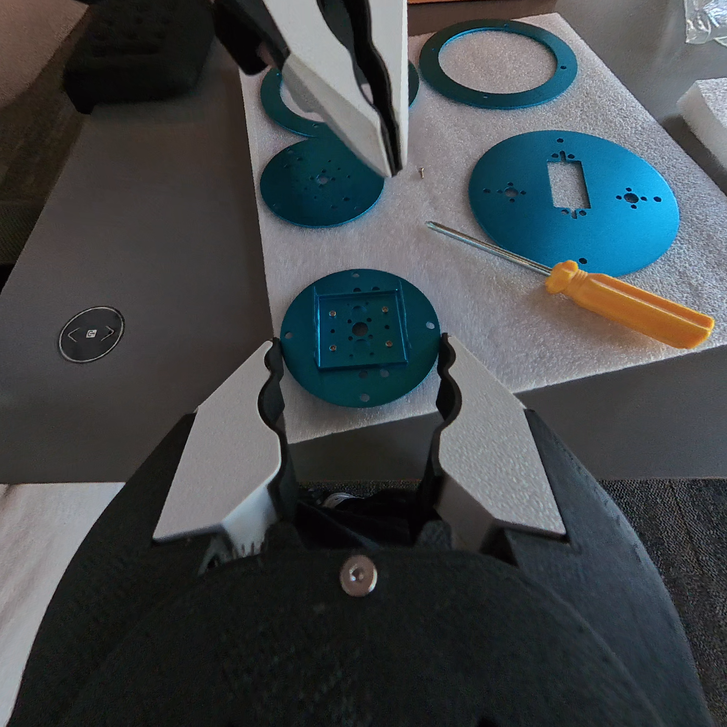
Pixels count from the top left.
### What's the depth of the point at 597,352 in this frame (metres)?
roughly 0.152 m

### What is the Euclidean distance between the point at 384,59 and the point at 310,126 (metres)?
roughly 0.102 m

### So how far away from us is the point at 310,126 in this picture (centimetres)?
roughly 21.7 cm

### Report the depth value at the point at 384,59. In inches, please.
roughly 5.2 in

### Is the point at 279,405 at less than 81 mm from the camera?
no

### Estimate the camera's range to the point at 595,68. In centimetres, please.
roughly 23.6 cm

